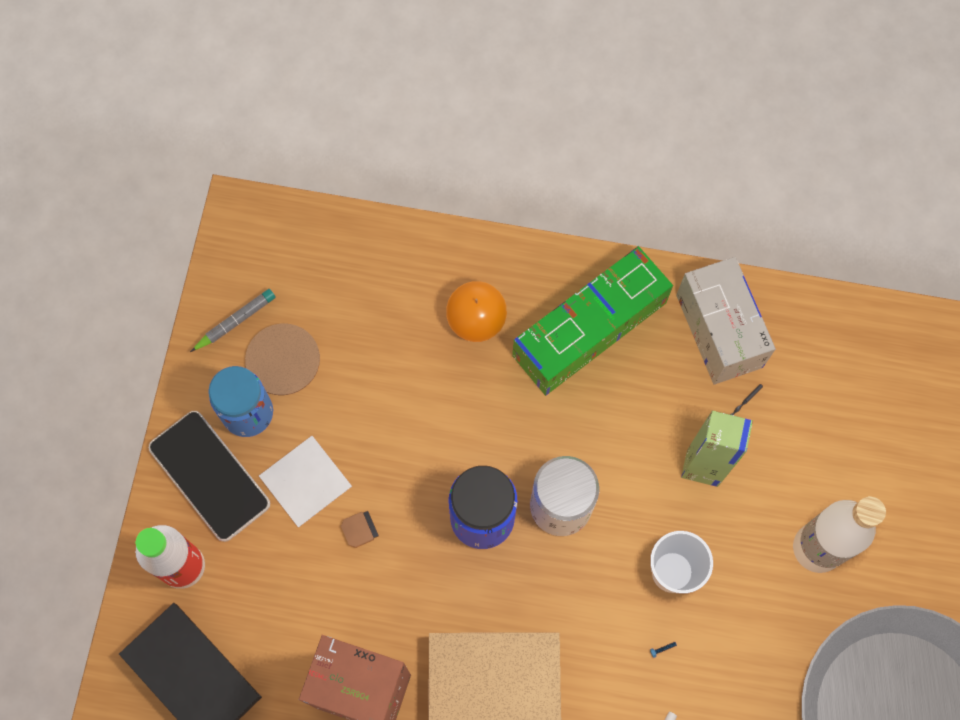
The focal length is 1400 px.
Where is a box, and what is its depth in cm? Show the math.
Position in the image: (188, 670)
Opposite edges: (162, 701), (218, 650)
Span in the image = √((218 - 162)² + (701 - 650)²) = 76 px
Physical span ≈ 8.3 cm
Depth = focal length × physical span / span in the image = 1400 × 8.3 / 76 = 152.9 cm
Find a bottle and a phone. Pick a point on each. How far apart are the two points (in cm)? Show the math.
Bottle: at (838, 534), depth ≈ 149.6 cm
Phone: at (209, 476), depth ≈ 166.9 cm
Offset across the image ≈ 70.9 cm
Depth offset = 166.9 - 149.6 = 17.3 cm
Total distance = √(offset across the image² + depth offset²) = √(70.9² + 17.3²) = 73.0 cm
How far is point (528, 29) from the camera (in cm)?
269.1
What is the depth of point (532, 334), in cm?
165.9
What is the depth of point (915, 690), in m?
1.602
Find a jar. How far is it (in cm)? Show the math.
Position in the image: (240, 401)
Opposite edges: (217, 415), (263, 387)
Span in the image = √((263 - 217)² + (415 - 387)²) = 54 px
Physical span ≈ 6.1 cm
Depth = focal length × physical span / span in the image = 1400 × 6.1 / 54 = 158.1 cm
